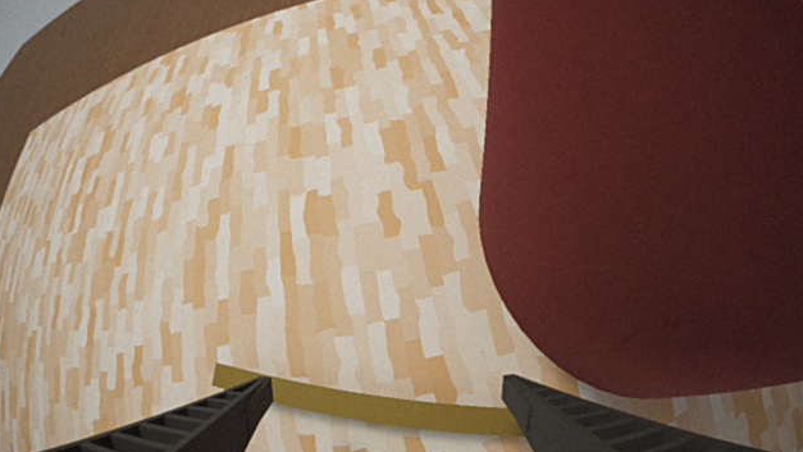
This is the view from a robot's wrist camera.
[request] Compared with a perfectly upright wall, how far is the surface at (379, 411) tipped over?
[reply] 90°
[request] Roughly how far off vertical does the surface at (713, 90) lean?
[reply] 1°
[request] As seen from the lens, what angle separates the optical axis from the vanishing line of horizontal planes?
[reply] 63°
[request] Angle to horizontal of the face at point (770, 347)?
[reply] 89°
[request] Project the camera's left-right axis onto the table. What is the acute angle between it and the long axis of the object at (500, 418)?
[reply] 7°
